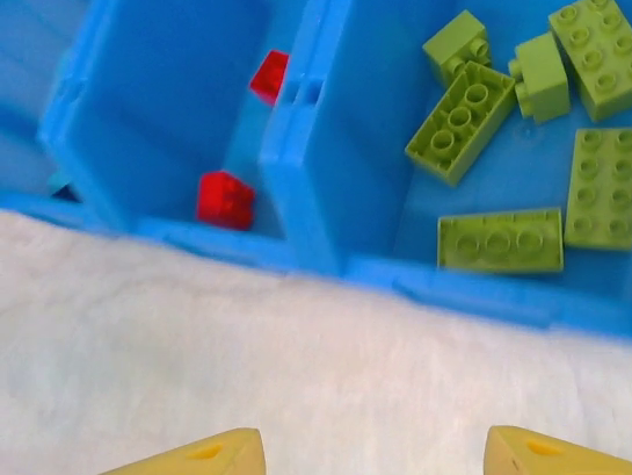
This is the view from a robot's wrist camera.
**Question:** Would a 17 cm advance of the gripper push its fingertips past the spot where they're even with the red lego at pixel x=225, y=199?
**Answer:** no

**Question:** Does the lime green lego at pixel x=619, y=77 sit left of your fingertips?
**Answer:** no

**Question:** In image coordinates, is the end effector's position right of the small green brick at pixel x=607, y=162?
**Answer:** no

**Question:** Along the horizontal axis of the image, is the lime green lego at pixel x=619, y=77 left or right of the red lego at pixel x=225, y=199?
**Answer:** right

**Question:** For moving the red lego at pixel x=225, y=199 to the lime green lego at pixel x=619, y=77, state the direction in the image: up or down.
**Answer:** up

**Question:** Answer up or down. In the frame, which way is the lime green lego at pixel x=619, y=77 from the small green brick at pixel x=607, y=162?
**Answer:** up

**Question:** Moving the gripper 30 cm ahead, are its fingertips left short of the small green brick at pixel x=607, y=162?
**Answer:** no

